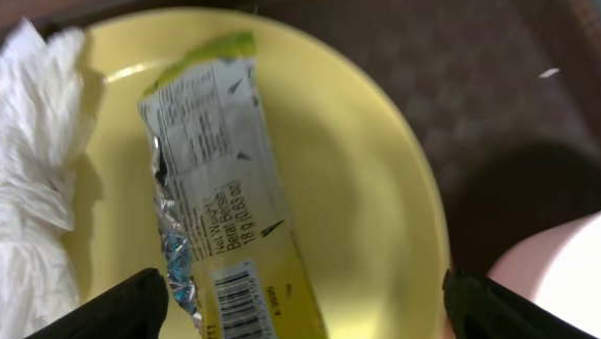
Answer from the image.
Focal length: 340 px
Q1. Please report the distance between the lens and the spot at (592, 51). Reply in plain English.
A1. Maybe 6.6 in.

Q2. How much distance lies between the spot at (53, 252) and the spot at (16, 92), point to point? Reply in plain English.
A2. They're about 2.2 in apart.

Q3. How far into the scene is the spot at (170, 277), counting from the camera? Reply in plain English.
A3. 4.9 in, roughly.

